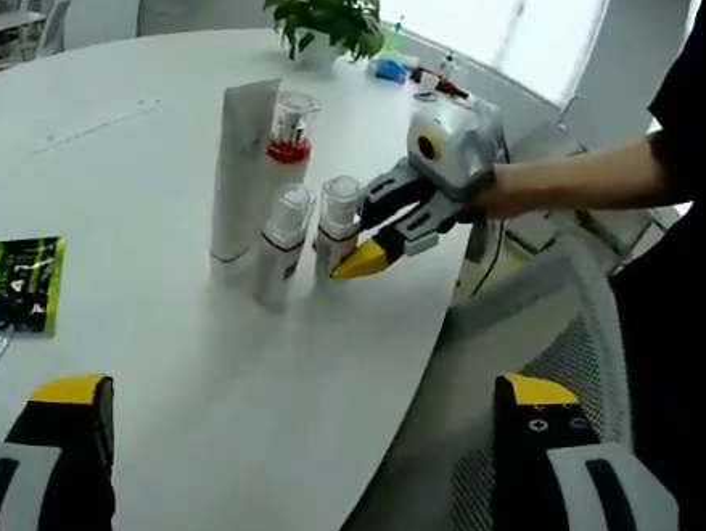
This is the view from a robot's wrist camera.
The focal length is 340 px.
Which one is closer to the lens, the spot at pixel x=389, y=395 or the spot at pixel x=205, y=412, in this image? the spot at pixel x=205, y=412
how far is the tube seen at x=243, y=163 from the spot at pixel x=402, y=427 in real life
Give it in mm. 262 mm
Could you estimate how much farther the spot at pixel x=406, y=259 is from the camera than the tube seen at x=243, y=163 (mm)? 206 mm
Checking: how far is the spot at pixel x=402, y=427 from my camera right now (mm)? 288 mm
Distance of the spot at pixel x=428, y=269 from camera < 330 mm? no
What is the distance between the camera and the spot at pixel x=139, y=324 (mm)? 244 mm
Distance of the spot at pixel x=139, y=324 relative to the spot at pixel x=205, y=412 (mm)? 96 mm
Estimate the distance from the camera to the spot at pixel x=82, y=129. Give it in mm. 385 mm
